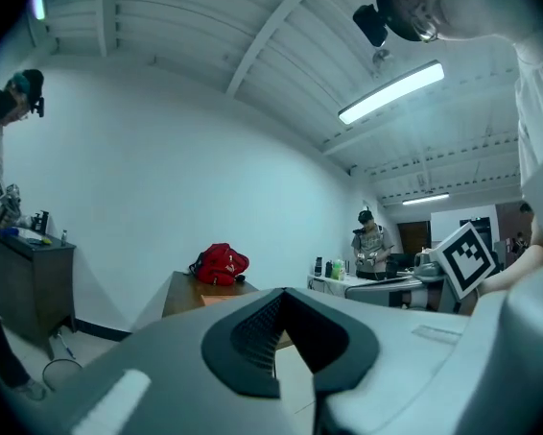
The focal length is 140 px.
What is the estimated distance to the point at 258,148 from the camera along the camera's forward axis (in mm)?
1571

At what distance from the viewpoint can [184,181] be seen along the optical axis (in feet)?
3.710

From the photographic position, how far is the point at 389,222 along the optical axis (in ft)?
13.375

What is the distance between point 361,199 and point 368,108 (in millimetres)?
1743

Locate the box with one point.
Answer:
[212, 300]

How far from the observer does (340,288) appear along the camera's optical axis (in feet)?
5.795

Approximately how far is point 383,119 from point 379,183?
205.8 cm

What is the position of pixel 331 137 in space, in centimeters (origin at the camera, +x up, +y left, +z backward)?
(129.7, -95.8, -207.1)

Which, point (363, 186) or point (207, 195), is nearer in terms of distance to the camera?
point (207, 195)

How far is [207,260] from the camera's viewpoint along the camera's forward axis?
39.04 inches

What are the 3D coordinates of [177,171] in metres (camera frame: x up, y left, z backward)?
(0.398, 0.805, -1.104)

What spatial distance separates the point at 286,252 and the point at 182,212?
3.743 ft

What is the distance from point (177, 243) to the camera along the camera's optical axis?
1055 mm

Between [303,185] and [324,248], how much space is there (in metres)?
0.956

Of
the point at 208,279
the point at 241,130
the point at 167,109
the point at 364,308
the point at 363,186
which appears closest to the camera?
the point at 364,308

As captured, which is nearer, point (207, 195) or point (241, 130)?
point (207, 195)

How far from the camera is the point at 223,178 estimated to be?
4.339 ft

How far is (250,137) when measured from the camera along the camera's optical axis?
152.5 centimetres
